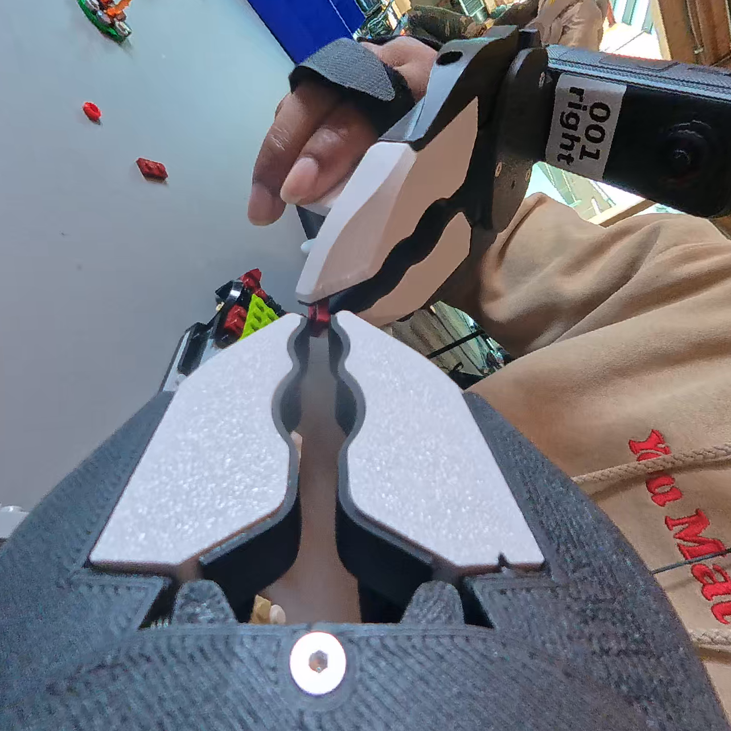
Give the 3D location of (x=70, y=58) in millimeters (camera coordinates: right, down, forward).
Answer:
(-150, -156, 212)

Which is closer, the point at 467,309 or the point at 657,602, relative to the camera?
the point at 657,602

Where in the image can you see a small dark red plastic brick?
(317, 319)

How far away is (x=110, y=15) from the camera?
0.809 ft

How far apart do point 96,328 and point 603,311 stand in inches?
12.41

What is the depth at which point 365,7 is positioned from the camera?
13.409 feet

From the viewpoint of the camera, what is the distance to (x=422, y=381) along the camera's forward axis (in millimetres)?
101

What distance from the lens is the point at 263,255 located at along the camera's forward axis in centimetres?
29.7

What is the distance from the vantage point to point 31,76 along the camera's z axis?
18.4cm

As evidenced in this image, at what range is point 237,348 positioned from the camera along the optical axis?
0.106 metres

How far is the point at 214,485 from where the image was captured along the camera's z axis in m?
0.073

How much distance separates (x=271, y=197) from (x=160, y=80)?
7.55 inches

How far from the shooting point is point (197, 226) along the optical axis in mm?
245

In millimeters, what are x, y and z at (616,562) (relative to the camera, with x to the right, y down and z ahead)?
(35, 27, 70)

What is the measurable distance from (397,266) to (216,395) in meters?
0.092

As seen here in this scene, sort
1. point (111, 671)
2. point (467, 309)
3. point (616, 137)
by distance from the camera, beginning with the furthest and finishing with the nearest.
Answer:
point (467, 309) > point (616, 137) > point (111, 671)

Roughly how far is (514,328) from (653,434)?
15.0cm

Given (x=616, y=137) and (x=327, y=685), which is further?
(x=616, y=137)
